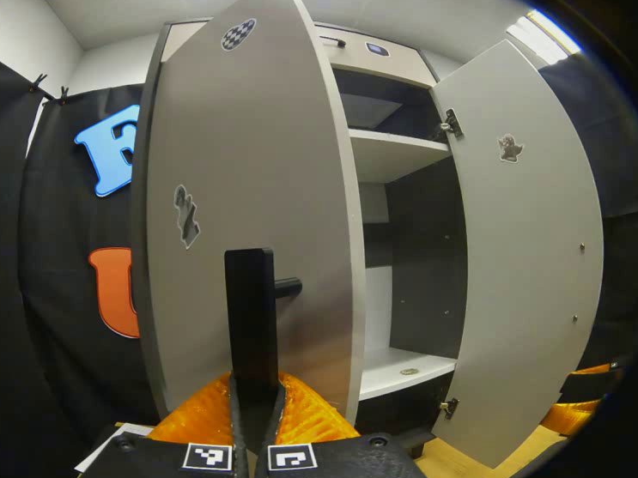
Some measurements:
Please determine how far apart pixel (132, 377) and pixel (251, 365) are. Answer in m. Use a full sentence. The distance of pixel (132, 377) from pixel (251, 365) is about 0.753 metres.
Please determine how far apart pixel (438, 315) and pixel (453, 166) are. Answer in m. Use a full sentence. The distance of pixel (438, 315) from pixel (453, 166) is about 0.324 metres.
Please determine how far apart pixel (461, 311) and pixel (44, 174) are. Answer in m. Use a full sentence. The distance of pixel (461, 311) from pixel (44, 174) is about 1.142 metres.
If you measured from the camera, would pixel (73, 81) or pixel (461, 311) be closer? Use a full sentence. Comparing pixel (73, 81) with pixel (461, 311), the nearer to the camera is pixel (461, 311).
Tell me the depth offset from pixel (251, 365) to pixel (453, 166). Answer in m. Use a full sentence. From the camera, pixel (453, 166) is more distant than pixel (251, 365) by 0.336 metres.
